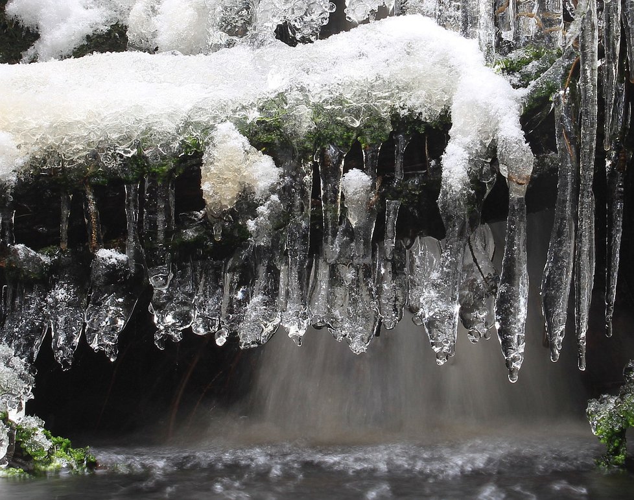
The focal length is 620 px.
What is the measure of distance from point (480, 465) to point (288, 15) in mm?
3401

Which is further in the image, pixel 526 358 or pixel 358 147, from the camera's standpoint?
pixel 526 358

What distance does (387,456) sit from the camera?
4.25 metres

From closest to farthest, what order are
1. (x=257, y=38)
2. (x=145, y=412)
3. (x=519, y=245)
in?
(x=519, y=245) < (x=257, y=38) < (x=145, y=412)

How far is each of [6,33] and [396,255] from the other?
4060 millimetres

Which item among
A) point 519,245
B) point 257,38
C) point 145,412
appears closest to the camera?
point 519,245

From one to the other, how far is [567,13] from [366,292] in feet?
6.05

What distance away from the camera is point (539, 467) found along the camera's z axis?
12.1 feet

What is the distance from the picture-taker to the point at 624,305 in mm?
5207

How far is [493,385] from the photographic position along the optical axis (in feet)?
18.1

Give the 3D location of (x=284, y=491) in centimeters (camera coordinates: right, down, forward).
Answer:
(-16, 122, 316)

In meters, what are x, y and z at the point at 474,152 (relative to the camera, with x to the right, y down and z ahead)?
(0.64, -0.40, 2.54)

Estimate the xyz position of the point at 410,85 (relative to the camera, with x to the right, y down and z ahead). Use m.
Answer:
(0.40, -0.70, 2.64)

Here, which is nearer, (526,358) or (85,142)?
(85,142)

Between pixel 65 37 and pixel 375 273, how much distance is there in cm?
360

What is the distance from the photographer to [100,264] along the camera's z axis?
3.03 m

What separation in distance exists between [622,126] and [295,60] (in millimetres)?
1457

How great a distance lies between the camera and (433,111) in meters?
2.62

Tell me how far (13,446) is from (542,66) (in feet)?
10.8

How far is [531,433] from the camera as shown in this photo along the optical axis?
5.00m

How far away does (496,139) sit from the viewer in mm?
2504

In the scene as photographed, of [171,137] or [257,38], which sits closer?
[171,137]

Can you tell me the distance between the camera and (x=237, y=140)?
8.92 feet
